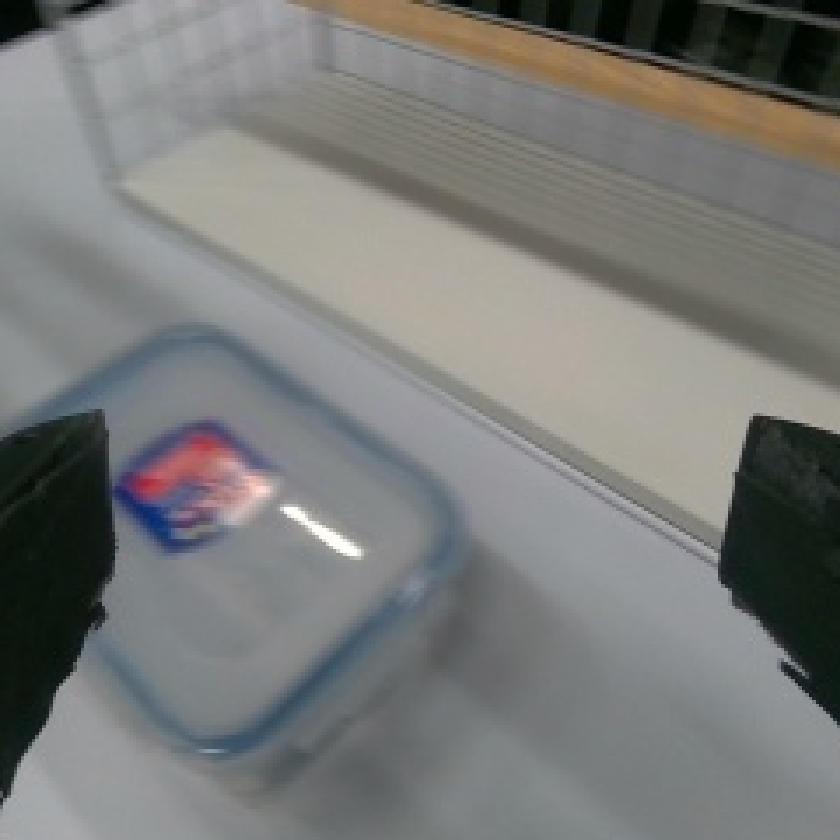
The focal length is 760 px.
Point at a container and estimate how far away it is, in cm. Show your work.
Pixel: (246, 565)
Edge pixels: (100, 653), (346, 419)
Size in the image = √((346 − 100)² + (653 − 419)²) = 340 px
True size ≈ 8.6 cm
Depth = focal length × true size ÷ size in the image = 760 × 8.6 ÷ 340 = 19.2 cm
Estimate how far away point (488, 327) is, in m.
0.29
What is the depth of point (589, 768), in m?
0.19
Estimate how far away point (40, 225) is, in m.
0.38
